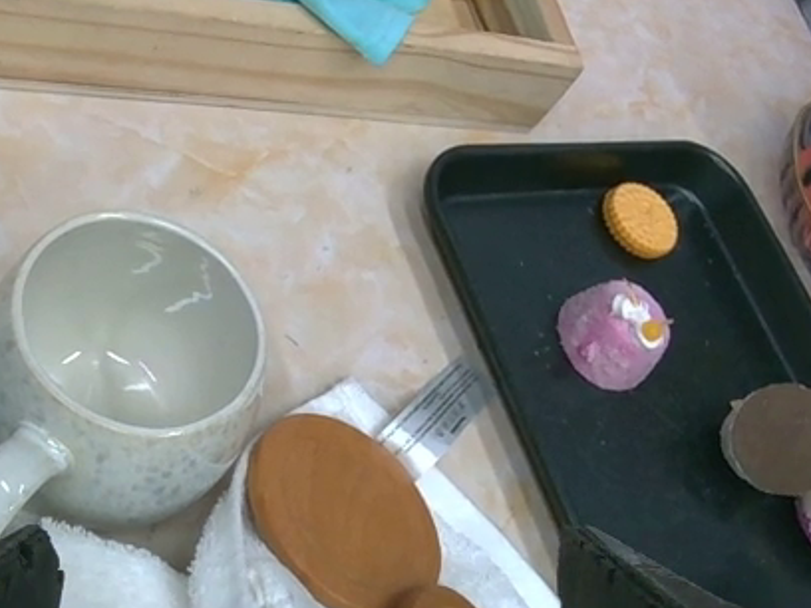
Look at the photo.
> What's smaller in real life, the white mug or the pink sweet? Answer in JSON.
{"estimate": "pink sweet"}
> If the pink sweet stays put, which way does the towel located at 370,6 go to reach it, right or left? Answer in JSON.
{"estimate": "right"}
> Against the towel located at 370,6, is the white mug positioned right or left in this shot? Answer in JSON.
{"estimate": "left"}
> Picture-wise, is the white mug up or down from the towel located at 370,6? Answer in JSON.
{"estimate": "down"}
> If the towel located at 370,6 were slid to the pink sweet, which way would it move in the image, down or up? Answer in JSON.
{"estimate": "down"}
